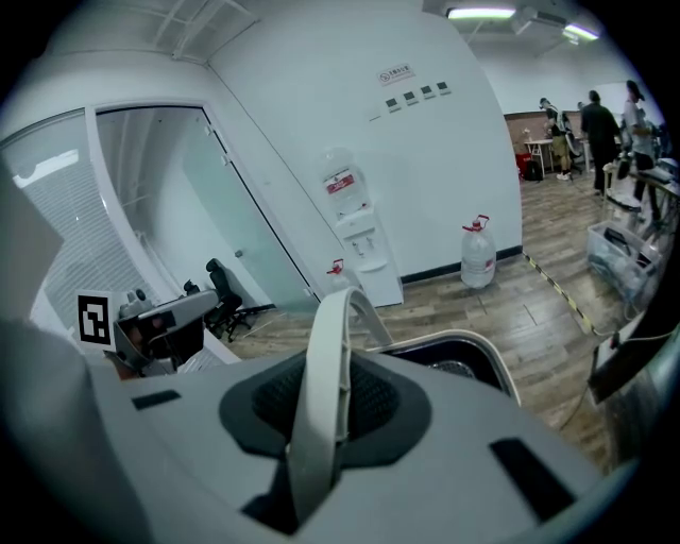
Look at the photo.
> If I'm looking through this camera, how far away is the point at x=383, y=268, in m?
1.15 m.
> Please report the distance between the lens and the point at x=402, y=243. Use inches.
51 in.
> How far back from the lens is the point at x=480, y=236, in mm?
878 mm.
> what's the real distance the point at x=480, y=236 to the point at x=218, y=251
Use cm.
291 cm.
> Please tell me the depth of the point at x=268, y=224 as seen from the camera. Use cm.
121 cm.
